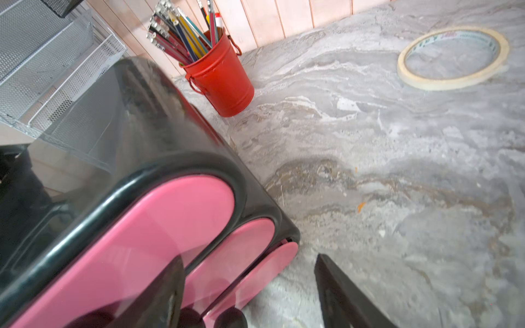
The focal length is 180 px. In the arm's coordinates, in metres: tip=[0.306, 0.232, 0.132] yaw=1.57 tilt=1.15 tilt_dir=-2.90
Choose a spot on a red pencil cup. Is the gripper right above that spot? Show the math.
Red pencil cup: pixel (217, 75)
Where the gripper would land: (309, 284)
Offset right in the image ≈ -0.085 m
Offset up in the image ≈ 0.277 m
Image right, in the arm's axes = (cos(yaw), sin(yaw)) = (cos(1.57), sin(1.57)) = (0.001, 1.000)
Image up, in the arm's axes = (-sin(yaw), cos(yaw)) = (-1.000, 0.001)
Move = offset right × image right + offset up × image up = -0.085 × (0.001, 1.000) + 0.277 × (-1.000, 0.001) = (-0.277, -0.085) m
Goal = tip + move = (0.306, 0.232) + (-0.277, -0.085) = (0.029, 0.147) m
Distance to move = √((-0.277)² + (-0.085)²) = 0.290 m
Lined up (within 0.02 m)? 0.290 ≥ 0.02, so no
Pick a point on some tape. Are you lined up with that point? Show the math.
Tape: pixel (418, 80)
Where the gripper would land: (309, 284)
Offset right in the image ≈ 0.167 m
Offset up in the image ≈ 0.189 m
Image right, in the arm's axes = (cos(yaw), sin(yaw)) = (cos(1.57), sin(1.57)) = (0.001, 1.000)
Image up, in the arm's axes = (-sin(yaw), cos(yaw)) = (-1.000, 0.001)
Move = offset right × image right + offset up × image up = 0.167 × (0.001, 1.000) + 0.189 × (-1.000, 0.001) = (-0.189, 0.167) m
Goal = tip + move = (0.306, 0.232) + (-0.189, 0.167) = (0.117, 0.399) m
Distance to move = √((-0.189)² + 0.167²) = 0.252 m
Lined up (within 0.02 m)? 0.252 ≥ 0.02, so no
